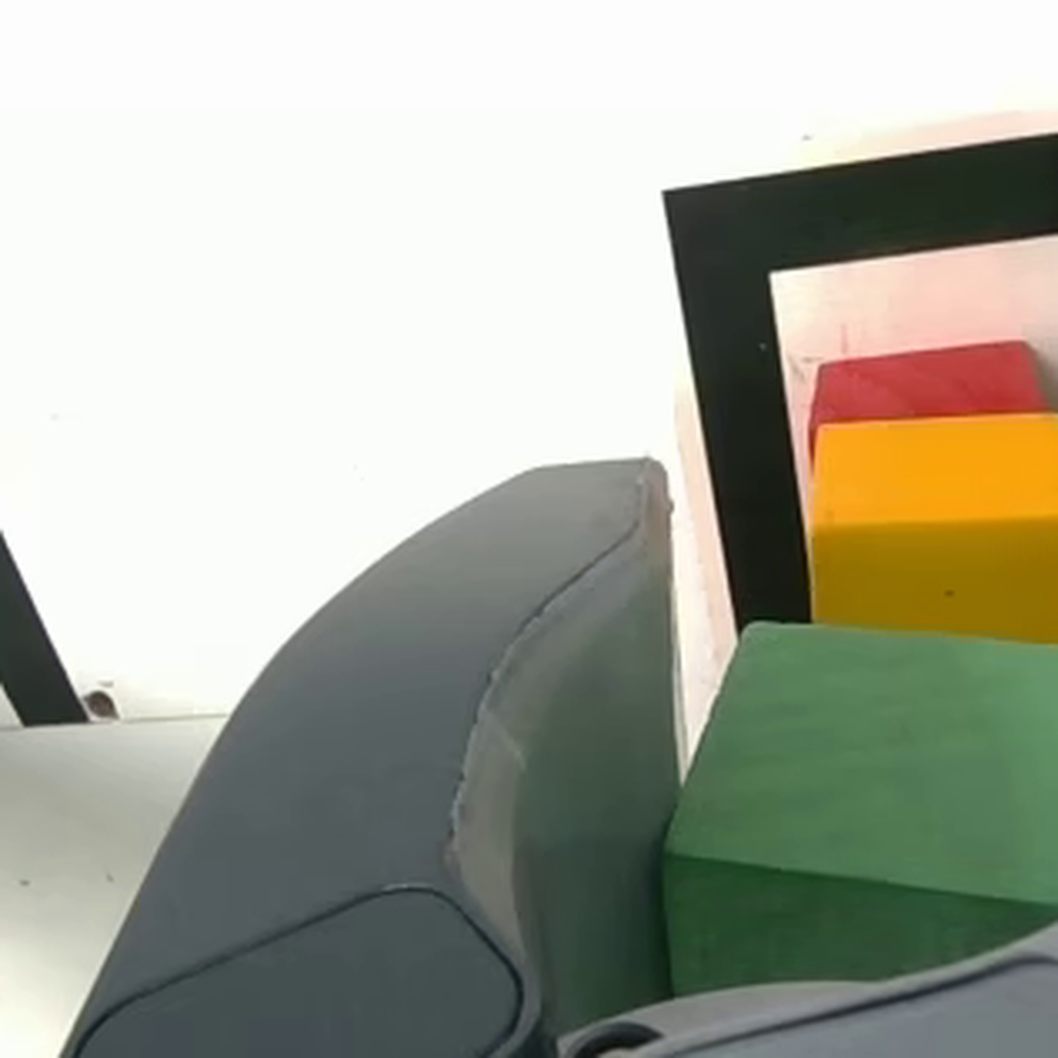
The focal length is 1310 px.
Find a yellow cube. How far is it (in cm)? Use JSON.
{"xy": [952, 522], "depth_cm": 18.8}
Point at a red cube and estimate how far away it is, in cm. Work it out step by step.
Location: (959, 382)
Opposite edges: (811, 409), (1035, 369)
Size in the image = sqrt((1035 - 811)^2 + (409 - 369)^2) = 228 px
True size: about 4.2 cm
Depth = focal length * true size / size in the image = 1310 * 4.2 / 228 = 24.1 cm
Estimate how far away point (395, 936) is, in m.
0.072
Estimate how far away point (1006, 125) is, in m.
0.233
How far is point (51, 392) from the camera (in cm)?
28.7
